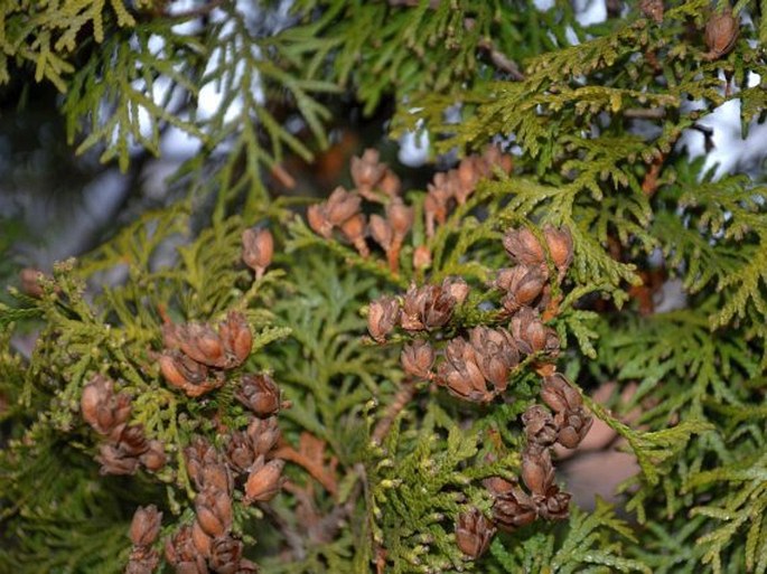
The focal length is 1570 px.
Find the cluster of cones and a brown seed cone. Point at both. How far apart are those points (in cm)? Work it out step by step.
Cluster of cones: pixel (494, 369), depth ≈ 27.2 cm
Brown seed cone: pixel (494, 355), depth ≈ 27.2 cm
Gap in the image plane ≈ 0.3 cm
Depth gap = 27.2 - 27.2 = 0.0 cm
Distance = sqrt(gap in the image plane^2 + depth gap^2) = sqrt(0.3^2 + 0.0^2) = 0.3 cm
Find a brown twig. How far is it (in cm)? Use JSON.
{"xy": [308, 467], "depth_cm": 33.0}
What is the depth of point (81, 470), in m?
0.337
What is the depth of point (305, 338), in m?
0.338
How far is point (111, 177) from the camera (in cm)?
41.9
